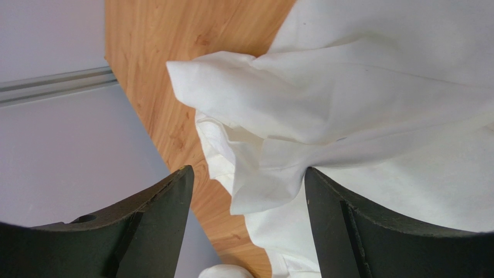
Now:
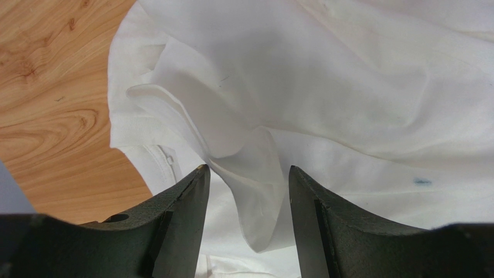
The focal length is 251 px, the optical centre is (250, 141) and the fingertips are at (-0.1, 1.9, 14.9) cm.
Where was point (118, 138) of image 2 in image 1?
[212, 172]
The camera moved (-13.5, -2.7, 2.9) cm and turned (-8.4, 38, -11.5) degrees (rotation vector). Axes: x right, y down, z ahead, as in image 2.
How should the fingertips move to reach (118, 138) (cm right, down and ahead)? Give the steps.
Same point in image 1: (212, 172)
Lens distortion: small
With the camera's turn undone = (212, 172) rotated by (8.4, -38, 11.5) degrees = (-18, 105)
Parallax in x = -18 - 118 = -136 px
Pixels from centre = -18 - 250 = -268 px
Depth = (focal length * move right - pixels from centre * move ahead) / parallax = (251 * (-13.5) - (-268) * 2.9) / (-136) = (-3388.5 - (-777.2)) / (-136) = -2611.3 / (-136) = 19.2 cm
Right of the camera = (x - centre x) * depth / focal length = (118 - 250) * 19.2 / 251 = -10.1 cm
Down from the camera = (y - centre y) * depth / focal length = (138 - 141) * 19.2 / 251 = -0.2 cm
From the fingertips = (right, down, depth) - fingertips = (-10.1, -0.2, 19.2) - (-0.1, 1.9, 14.9) = (-10.0, -2.1, 4.3) cm
Between the fingers? no
